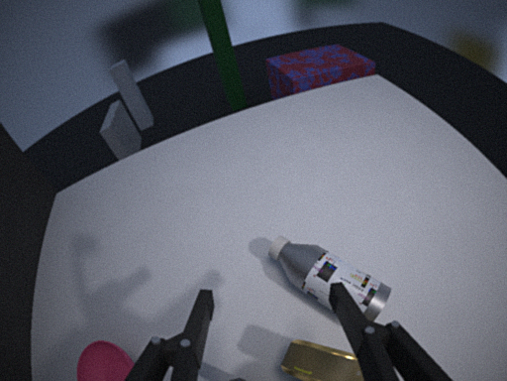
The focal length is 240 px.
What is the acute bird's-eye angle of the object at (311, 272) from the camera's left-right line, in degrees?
41 deg
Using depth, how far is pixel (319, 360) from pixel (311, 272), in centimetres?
9.8 cm
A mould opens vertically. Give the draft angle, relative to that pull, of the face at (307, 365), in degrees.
63 deg
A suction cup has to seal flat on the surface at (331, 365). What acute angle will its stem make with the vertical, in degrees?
0 deg
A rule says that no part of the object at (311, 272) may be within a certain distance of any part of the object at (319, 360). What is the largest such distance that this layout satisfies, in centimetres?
3.1 cm
